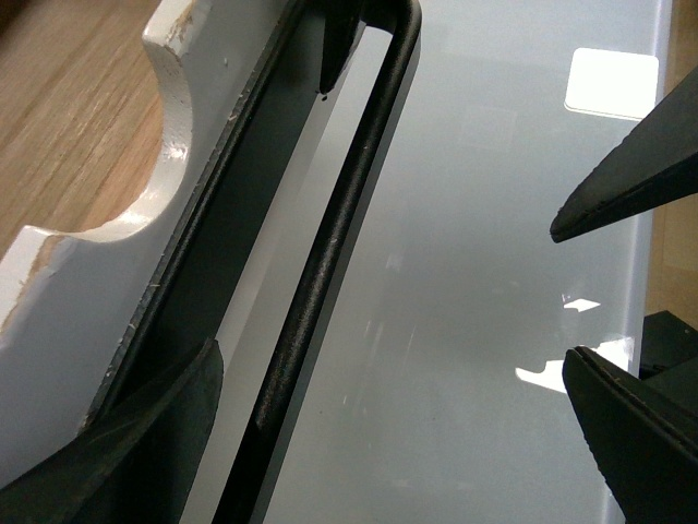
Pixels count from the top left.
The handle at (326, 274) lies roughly 2.5 cm from the fingertips.
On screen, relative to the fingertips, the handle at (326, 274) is higher.
